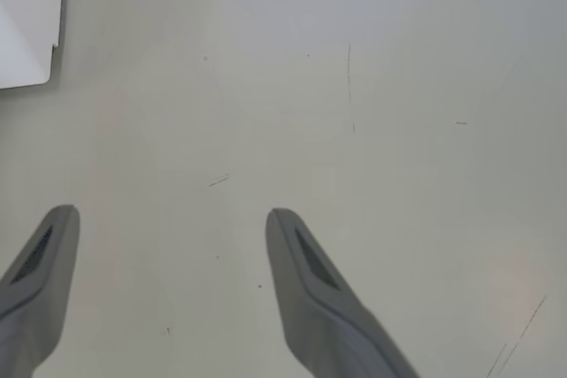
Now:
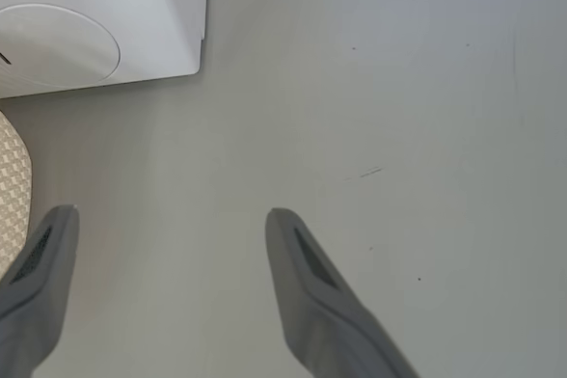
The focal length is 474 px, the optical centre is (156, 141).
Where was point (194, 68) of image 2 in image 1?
[44, 77]
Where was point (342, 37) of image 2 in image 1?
[191, 44]
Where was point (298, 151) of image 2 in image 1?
[146, 159]
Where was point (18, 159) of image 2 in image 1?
out of view
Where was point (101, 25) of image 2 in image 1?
out of view
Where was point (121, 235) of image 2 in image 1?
out of view
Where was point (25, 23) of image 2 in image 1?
out of view
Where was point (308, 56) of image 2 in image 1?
[158, 63]
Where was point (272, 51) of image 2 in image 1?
[124, 58]
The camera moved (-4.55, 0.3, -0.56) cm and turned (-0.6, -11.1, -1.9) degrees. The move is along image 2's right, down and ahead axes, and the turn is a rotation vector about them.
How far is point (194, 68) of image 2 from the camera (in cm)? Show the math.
In image 1: (44, 77)
Lens distortion: small
With the camera's turn undone = (44, 77) rotated by (0.6, 11.1, 1.9) degrees = (140, 72)
Parallax in x = 140 − 194 = -54 px
Pixels from centre = 140 − 156 = -16 px
Depth = (focal length × move right − pixels from centre × move ahead) / parallax = (474 × (-4.55) − (-16) × (-0.56)) / (-54) = (-2156.7 − 8.96) / (-54) = -2165.66 / (-54) = 40.1 cm
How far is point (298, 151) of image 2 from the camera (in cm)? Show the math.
In image 1: (146, 159)
Lens distortion: small
With the camera's turn undone = (146, 159) rotated by (0.6, 11.1, 1.9) degrees = (238, 155)
Parallax in x = 238 − 298 = -60 px
Pixels from centre = 238 − 156 = 82 px
Depth = (focal length × move right − pixels from centre × move ahead) / parallax = (474 × (-4.55) − 82 × (-0.56)) / (-60) = (-2156.7 − (-45.92)) / (-60) = -2110.78 / (-60) = 35.2 cm
